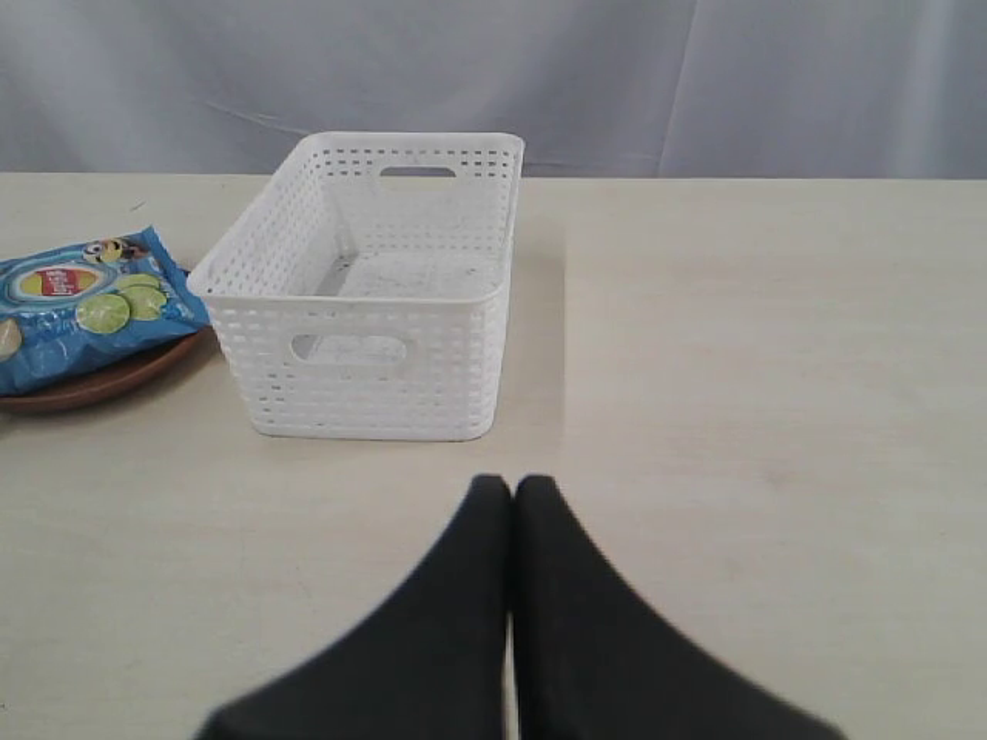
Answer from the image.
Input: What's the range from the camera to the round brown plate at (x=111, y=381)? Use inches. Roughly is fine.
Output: 16 in, roughly.
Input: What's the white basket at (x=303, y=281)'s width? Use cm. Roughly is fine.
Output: 15 cm or so.
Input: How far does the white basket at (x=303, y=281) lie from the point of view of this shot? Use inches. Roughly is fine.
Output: It's 19 in away.
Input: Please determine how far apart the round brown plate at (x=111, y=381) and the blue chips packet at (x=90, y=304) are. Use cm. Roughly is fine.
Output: Around 5 cm.
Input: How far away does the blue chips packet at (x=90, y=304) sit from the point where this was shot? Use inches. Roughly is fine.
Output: Depth: 17 in.
